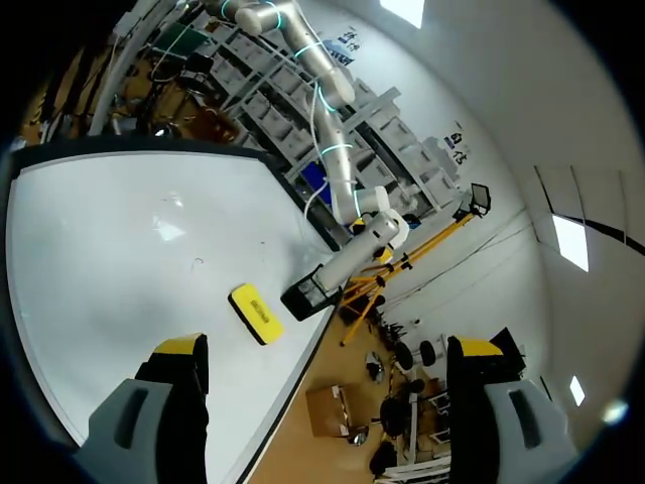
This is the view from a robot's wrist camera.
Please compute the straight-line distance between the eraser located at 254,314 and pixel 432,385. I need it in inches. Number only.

153.6

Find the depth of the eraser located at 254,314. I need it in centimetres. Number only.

33.5

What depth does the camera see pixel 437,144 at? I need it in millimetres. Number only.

2013

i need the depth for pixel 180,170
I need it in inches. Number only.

15.6

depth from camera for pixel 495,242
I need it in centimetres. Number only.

214.8

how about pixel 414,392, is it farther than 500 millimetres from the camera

yes

